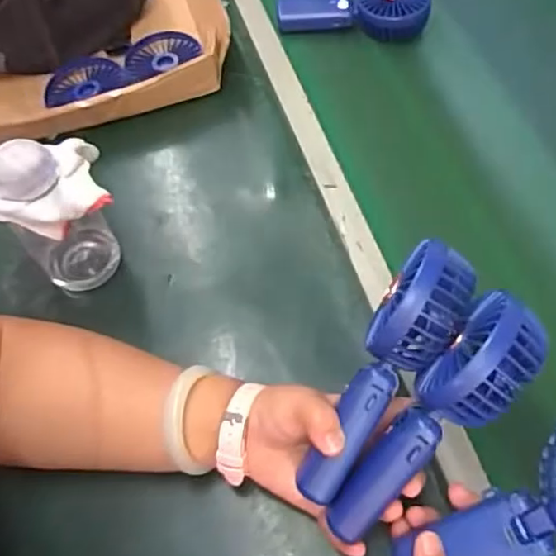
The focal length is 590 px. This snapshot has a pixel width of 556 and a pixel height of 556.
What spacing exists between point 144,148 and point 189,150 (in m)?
0.05

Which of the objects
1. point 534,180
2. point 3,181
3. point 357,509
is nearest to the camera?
point 357,509

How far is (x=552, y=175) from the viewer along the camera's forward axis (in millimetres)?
624

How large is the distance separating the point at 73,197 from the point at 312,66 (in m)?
0.37

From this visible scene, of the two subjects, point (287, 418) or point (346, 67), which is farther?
point (346, 67)

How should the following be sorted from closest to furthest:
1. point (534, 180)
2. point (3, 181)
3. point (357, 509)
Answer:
point (357, 509)
point (3, 181)
point (534, 180)

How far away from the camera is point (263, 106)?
635mm

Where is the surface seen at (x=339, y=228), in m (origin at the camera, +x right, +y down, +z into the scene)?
(0.060, -0.048, 0.561)

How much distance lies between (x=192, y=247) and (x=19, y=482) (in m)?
0.23

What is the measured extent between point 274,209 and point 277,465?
0.811 feet

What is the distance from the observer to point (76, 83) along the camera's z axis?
0.64 metres

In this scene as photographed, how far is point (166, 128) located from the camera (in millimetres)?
638

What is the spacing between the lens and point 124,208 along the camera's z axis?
581 mm

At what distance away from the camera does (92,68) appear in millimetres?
652

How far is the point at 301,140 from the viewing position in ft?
1.99

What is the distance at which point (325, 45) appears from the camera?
701 millimetres

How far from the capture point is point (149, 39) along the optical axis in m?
0.67

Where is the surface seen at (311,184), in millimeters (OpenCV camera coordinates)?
(34, -92, 579)

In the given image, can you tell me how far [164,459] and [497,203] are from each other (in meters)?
0.43

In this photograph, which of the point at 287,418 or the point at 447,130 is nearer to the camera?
the point at 287,418

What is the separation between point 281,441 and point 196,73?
390mm

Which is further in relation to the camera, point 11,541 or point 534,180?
point 534,180

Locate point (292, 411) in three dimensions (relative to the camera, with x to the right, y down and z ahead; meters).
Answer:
(0.010, 0.085, 0.381)
